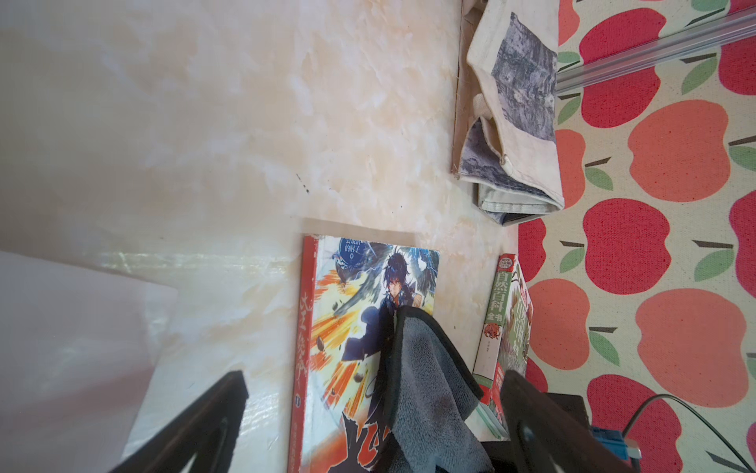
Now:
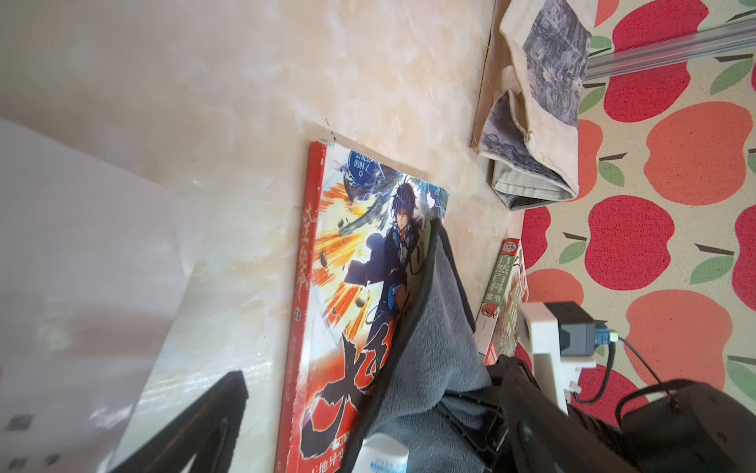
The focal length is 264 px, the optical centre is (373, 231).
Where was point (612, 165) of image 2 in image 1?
[598, 170]
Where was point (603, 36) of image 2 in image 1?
[571, 51]
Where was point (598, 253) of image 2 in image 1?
[597, 258]
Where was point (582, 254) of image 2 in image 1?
[581, 260]
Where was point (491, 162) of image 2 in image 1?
[475, 184]
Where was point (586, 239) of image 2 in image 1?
[583, 245]
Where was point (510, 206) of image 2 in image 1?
[502, 222]
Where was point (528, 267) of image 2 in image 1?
[529, 280]
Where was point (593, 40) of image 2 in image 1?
[560, 56]
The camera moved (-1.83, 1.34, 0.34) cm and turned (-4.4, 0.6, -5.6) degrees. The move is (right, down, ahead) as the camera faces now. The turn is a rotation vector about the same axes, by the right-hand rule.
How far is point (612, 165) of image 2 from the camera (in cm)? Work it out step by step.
Match in image 1: (598, 170)
Lens distortion: small
Corrected for the turn = (598, 170) rotated by (4.4, -0.6, 5.6) degrees = (603, 171)
Shift in x = 603 - 612 = -9 px, too small to triangulate
Depth: about 58.4 cm
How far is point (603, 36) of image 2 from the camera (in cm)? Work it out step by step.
Match in image 1: (571, 51)
Lens distortion: small, but non-square pixels can throw off triangulation
Depth: about 55.5 cm
